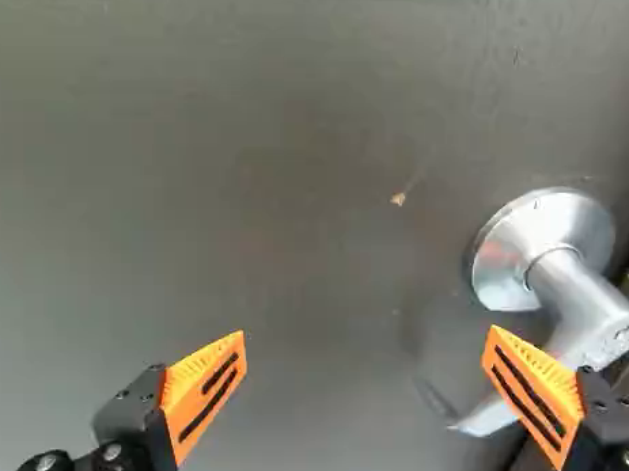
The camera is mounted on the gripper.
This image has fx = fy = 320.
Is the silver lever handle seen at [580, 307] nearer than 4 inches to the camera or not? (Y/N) N.
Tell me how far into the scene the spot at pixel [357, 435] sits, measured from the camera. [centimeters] ~25.8 centimeters.
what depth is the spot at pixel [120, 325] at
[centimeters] ~21.7 centimeters.
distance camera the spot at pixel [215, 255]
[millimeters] ~195 millimeters.
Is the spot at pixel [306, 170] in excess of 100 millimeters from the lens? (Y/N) Y.
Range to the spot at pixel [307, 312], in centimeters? ~20.8 centimeters.
